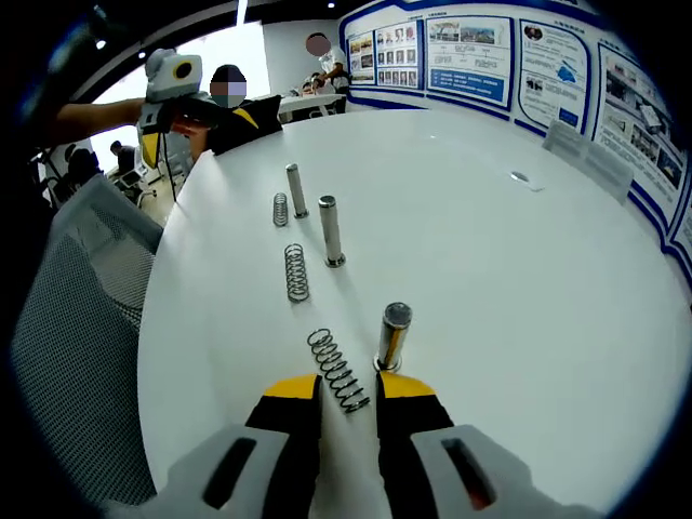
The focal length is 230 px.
Question: What's the distance from my viewpoint to the spot at pixel (322,388)?
[A] 59 millimeters [B] 117 millimeters
Answer: B

Question: Q: distance between the spot at pixel (407,116) and the spot at pixel (430,127)?
[A] 673 millimeters [B] 192 millimeters [C] 359 millimeters [D] 102 millimeters
Answer: B

Question: depth from camera for the spot at pixel (407,116)
[A] 1331 millimeters [B] 675 millimeters
Answer: B

Question: the spot at pixel (430,127) further than 230 millimeters from cam
[A] Yes [B] No
Answer: A

Question: For my depth test, please say which of the spot at pixel (373,195) and the spot at pixel (301,100) is the farther object.
[A] the spot at pixel (373,195) [B] the spot at pixel (301,100)
Answer: B

